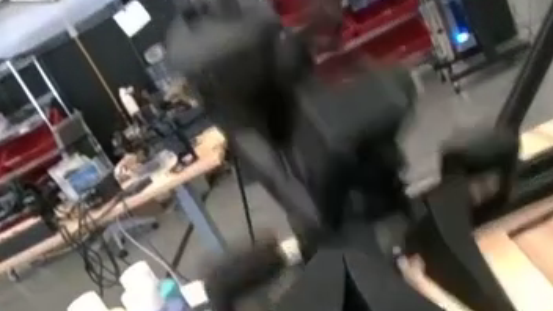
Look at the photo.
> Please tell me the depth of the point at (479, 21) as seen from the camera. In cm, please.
370.7
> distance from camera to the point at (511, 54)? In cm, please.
377.8
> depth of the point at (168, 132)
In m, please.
2.045
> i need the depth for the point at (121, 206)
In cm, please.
196.2
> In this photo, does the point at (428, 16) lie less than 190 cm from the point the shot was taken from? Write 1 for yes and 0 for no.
0
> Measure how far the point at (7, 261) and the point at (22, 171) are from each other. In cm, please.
264.5
